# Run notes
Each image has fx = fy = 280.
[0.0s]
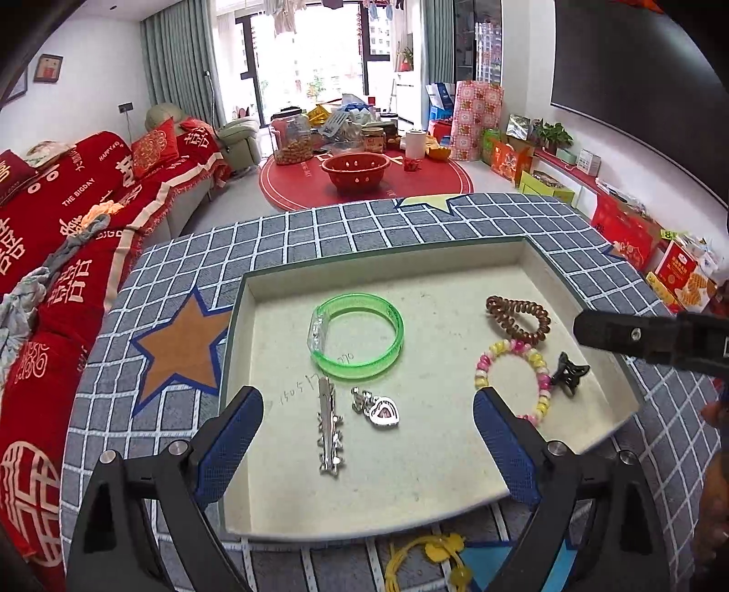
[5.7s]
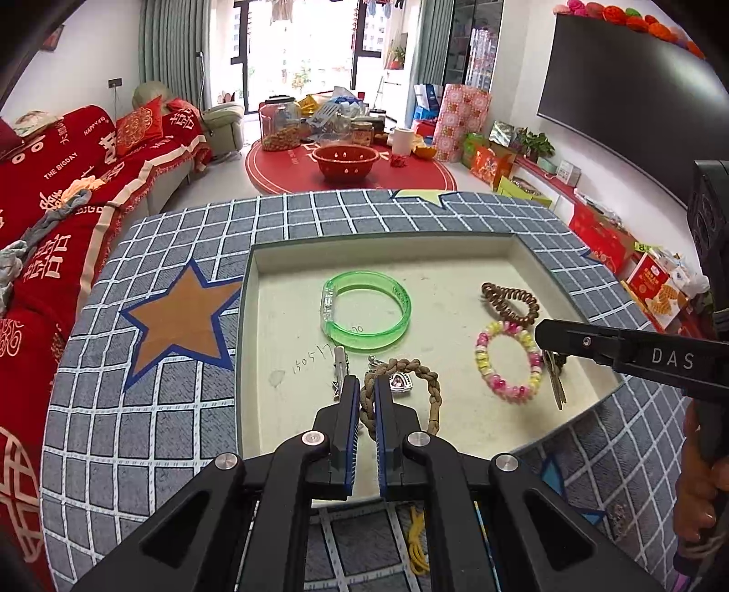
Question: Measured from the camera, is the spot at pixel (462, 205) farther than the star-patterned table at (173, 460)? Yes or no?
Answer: yes

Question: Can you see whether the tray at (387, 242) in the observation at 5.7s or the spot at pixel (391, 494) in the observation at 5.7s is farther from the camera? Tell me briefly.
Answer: The tray at (387, 242) in the observation at 5.7s is more distant.

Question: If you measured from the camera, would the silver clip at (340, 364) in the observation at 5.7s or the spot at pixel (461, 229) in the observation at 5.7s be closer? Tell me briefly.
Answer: Should be the silver clip at (340, 364) in the observation at 5.7s.

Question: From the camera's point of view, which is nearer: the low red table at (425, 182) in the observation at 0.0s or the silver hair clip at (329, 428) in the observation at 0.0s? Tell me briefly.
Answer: I'd say the silver hair clip.

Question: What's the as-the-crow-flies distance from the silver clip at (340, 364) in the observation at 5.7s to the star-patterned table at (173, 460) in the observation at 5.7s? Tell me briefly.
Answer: They're about 14 cm apart.

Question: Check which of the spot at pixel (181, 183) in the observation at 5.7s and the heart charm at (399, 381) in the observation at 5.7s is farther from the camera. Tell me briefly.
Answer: Probably the spot at pixel (181, 183) in the observation at 5.7s.

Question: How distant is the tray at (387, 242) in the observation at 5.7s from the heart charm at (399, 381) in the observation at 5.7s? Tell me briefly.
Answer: About 14 cm.

